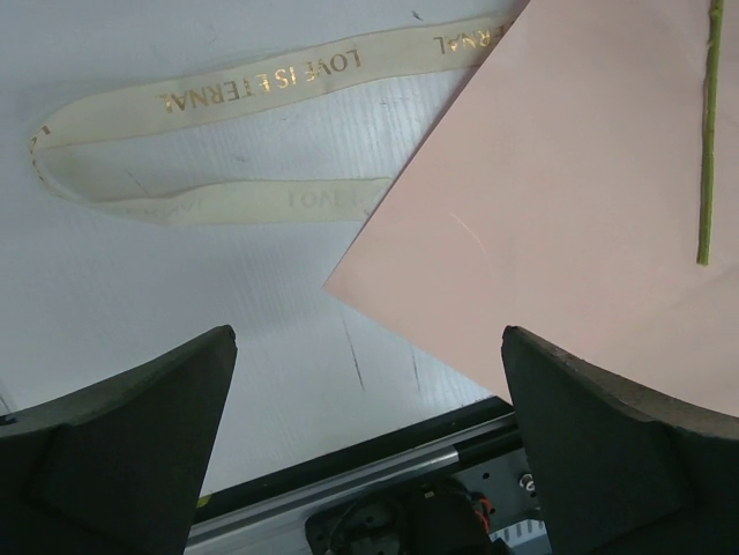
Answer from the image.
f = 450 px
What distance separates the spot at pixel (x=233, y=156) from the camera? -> 10 inches.
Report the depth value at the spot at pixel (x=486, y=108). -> Around 11 inches.
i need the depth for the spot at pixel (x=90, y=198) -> Somewhere near 10 inches.
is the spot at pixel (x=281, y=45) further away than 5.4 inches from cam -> yep
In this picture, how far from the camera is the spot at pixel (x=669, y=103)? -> Somewhere near 12 inches.
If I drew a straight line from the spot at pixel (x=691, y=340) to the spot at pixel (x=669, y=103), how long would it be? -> The distance is about 8 inches.
